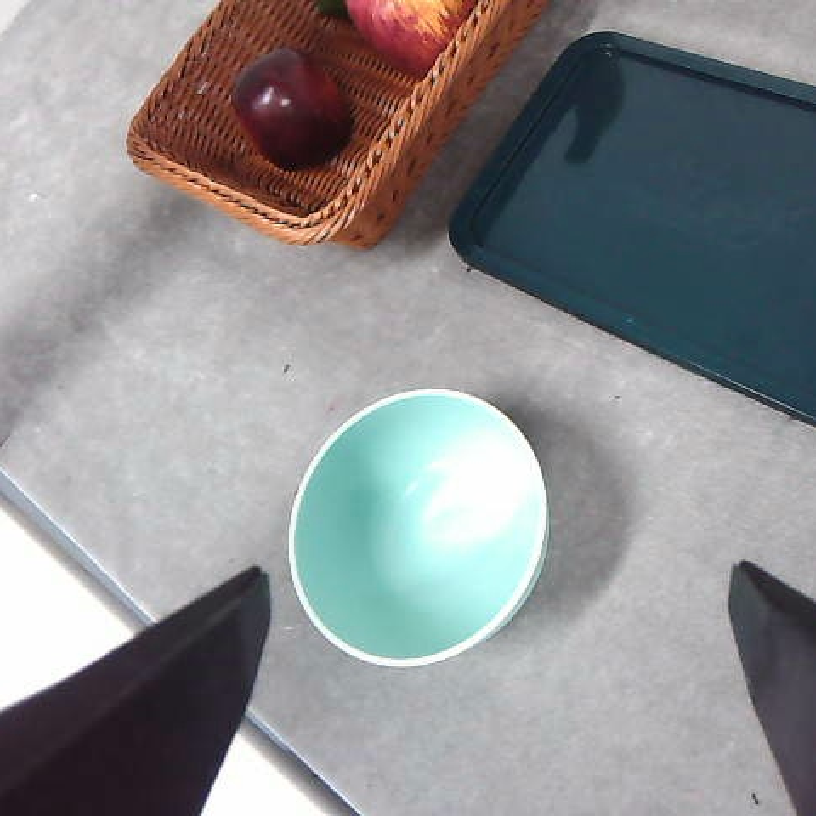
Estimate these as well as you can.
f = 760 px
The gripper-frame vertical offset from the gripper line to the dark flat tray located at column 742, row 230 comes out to 15 mm up.
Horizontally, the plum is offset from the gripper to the left.
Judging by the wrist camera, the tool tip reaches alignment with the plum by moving up.
